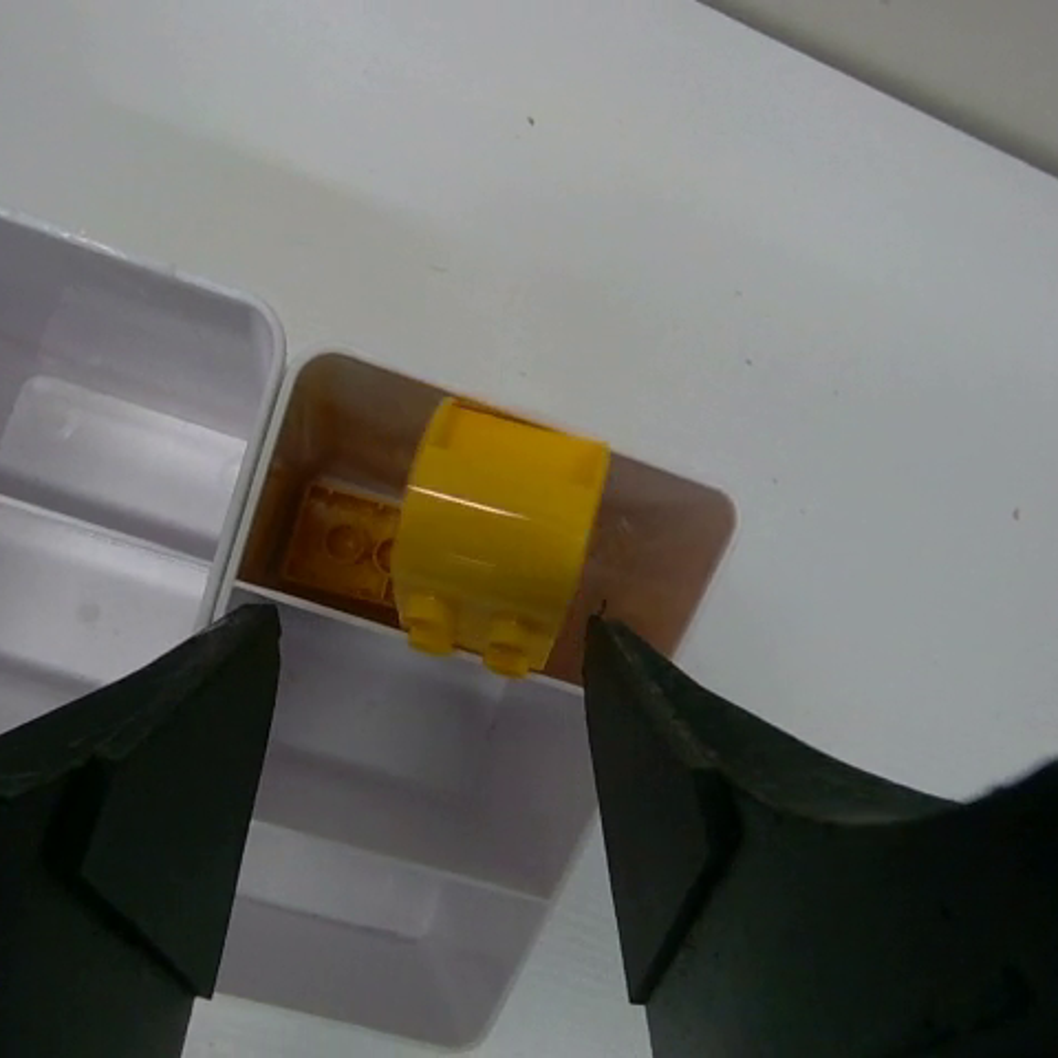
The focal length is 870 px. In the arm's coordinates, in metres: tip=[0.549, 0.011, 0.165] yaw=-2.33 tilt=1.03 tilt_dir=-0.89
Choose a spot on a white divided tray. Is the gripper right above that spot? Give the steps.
White divided tray: at (89, 452)
Spot straight below the gripper: (407, 635)
Gap right in the picture: about -0.085 m
Gap up in the picture: about 0.058 m
Picture right, in the arm's axes = (cos(yaw), sin(yaw)) = (cos(-2.33), sin(-2.33)) = (-0.688, -0.725)
Picture up, in the arm's axes = (-sin(yaw), cos(yaw)) = (0.725, -0.688)
Move = gap right * picture right + gap up * picture up = -0.085 * (-0.688, -0.725) + 0.058 * (0.725, -0.688) = (0.101, 0.022) m
Goal = tip + move = (0.549, 0.011) + (0.101, 0.022) = (0.650, 0.033) m
Distance to move = sqrt(0.101^2 + 0.022^2) = 0.103 m
Lined up (within 0.02 m)? 0.103 >= 0.02, so no
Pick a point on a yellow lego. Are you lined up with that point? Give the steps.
Yellow lego: at (505, 532)
Spot straight below the gripper: (407, 635)
Gap right in the picture: about 0.013 m
Gap up in the picture: about 0.017 m
Picture right, in the arm's axes = (cos(yaw), sin(yaw)) = (cos(-2.33), sin(-2.33)) = (-0.688, -0.725)
Picture up, in the arm's axes = (-sin(yaw), cos(yaw)) = (0.725, -0.688)
Move = gap right * picture right + gap up * picture up = 0.013 * (-0.688, -0.725) + 0.017 * (0.725, -0.688) = (0.003, -0.021) m
Goal = tip + move = (0.549, 0.011) + (0.003, -0.021) = (0.552, -0.010) m
Distance to move = sqrt(0.003^2 + (-0.021)^2) = 0.021 m
Lined up (within 0.02 m)? 0.021 >= 0.02, so no
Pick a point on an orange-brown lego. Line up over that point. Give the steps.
Orange-brown lego: at (333, 541)
Spot straight below the gripper: (407, 635)
Gap right in the picture: about -0.008 m
Gap up in the picture: about 0.031 m
Picture right, in the arm's axes = (cos(yaw), sin(yaw)) = (cos(-2.33), sin(-2.33)) = (-0.688, -0.725)
Picture up, in the arm's axes = (-sin(yaw), cos(yaw)) = (0.725, -0.688)
Move = gap right * picture right + gap up * picture up = -0.008 * (-0.688, -0.725) + 0.031 * (0.725, -0.688) = (0.028, -0.016) m
Goal = tip + move = (0.549, 0.011) + (0.028, -0.016) = (0.577, -0.005) m
Distance to move = sqrt(0.028^2 + (-0.016)^2) = 0.032 m
Lined up before moving (within 0.02 m)? 0.032 >= 0.02, so no
